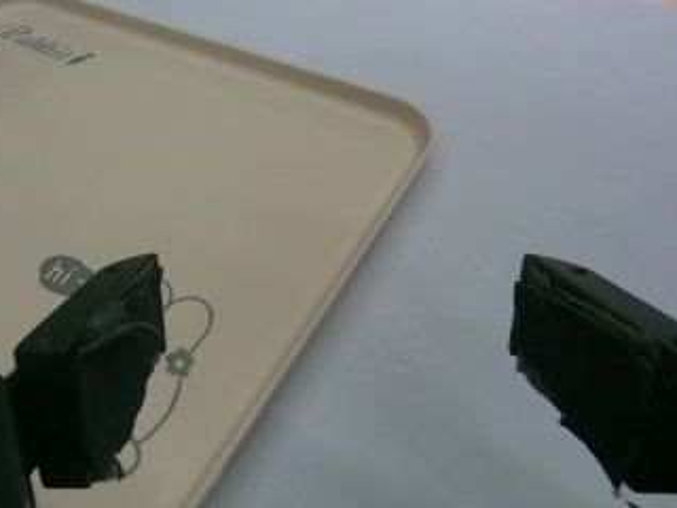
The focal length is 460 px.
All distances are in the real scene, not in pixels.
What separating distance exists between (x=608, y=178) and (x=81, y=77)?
1.071 ft

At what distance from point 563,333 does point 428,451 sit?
0.335 feet

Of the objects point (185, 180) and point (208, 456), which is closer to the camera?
point (208, 456)

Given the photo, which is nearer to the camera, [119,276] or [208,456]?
[119,276]

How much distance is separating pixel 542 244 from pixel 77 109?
0.278 meters

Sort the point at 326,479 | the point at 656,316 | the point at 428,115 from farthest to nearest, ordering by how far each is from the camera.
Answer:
the point at 428,115, the point at 326,479, the point at 656,316

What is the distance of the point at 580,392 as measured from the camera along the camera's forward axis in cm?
8.0

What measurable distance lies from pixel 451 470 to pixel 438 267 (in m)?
0.086

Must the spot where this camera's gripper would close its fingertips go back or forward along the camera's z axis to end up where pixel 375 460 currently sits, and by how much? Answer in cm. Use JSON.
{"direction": "forward", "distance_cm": 5.2}

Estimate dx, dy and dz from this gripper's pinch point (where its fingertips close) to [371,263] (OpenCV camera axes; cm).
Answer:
(1.6, -0.2, 10.2)

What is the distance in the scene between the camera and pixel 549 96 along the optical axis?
0.294 m

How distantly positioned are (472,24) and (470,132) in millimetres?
125

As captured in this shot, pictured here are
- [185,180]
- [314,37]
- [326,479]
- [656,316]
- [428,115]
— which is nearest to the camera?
[656,316]

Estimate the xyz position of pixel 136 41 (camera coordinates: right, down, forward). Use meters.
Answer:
(-0.147, -0.155, 0.320)

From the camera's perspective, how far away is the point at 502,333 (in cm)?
19.6

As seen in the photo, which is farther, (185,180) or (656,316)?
(185,180)

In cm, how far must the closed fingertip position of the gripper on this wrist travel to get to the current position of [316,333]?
8.5

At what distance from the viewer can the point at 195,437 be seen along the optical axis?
16.4cm

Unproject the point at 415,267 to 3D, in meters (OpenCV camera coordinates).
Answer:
(0.035, 0.006, 0.214)

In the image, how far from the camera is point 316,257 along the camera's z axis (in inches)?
8.42

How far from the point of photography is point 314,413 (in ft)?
0.568

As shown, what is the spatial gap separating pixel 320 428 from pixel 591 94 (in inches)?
10.31

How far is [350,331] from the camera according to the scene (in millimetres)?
194

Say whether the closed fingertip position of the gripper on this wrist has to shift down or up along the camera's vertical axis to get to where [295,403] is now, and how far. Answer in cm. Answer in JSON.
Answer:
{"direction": "down", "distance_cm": 5.1}

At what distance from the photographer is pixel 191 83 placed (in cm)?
29.1

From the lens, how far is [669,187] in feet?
0.818

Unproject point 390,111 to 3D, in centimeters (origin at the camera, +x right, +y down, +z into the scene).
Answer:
(3.0, -8.3, 27.1)
